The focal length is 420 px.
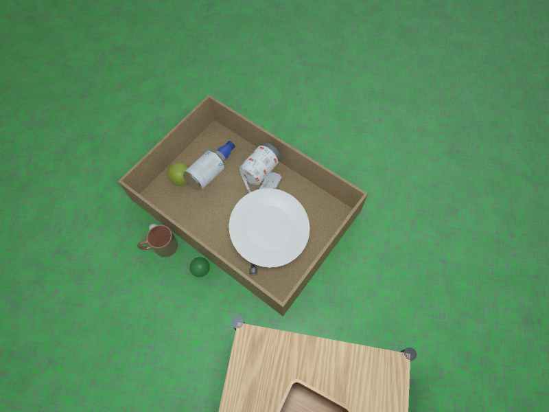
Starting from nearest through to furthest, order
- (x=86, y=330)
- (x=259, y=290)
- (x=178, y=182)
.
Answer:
1. (x=259, y=290)
2. (x=86, y=330)
3. (x=178, y=182)

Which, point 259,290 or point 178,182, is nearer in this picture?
point 259,290

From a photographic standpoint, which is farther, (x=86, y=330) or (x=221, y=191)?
(x=221, y=191)

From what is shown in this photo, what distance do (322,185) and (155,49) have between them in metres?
0.864

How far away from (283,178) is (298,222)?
0.730 feet

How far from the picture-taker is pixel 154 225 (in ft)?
4.097

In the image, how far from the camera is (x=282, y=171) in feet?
4.426

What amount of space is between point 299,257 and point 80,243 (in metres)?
0.660

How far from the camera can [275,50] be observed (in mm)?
1585

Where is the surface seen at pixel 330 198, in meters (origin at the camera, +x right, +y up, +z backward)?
(0.175, 0.025, -1.304)

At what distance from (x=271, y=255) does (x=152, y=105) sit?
738 mm

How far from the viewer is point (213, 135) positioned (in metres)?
1.415

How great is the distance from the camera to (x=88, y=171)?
136.5 cm

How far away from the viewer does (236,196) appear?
131.2cm

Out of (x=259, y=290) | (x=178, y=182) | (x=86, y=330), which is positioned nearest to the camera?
(x=259, y=290)

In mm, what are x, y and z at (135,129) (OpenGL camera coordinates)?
(-479, 264, -1435)

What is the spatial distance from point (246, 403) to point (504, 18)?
5.660 ft

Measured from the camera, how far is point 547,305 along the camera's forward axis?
3.776 feet

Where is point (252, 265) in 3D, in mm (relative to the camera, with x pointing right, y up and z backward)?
(-62, -170, -1193)

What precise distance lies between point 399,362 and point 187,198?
33.33 inches

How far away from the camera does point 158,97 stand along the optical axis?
1.494 m

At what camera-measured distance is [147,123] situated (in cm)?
144.4

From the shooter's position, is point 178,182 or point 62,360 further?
point 178,182
